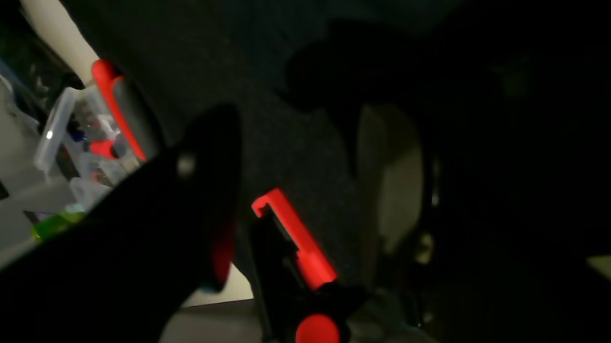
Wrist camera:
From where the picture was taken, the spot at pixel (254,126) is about 21.1 centimetres away.
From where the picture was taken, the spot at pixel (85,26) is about 35.3 centimetres away.
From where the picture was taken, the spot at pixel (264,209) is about 24.1 centimetres away.
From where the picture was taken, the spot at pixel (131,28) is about 27.5 centimetres away.
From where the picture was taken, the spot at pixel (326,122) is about 16.7 centimetres away.
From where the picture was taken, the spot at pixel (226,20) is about 18.0 centimetres away.
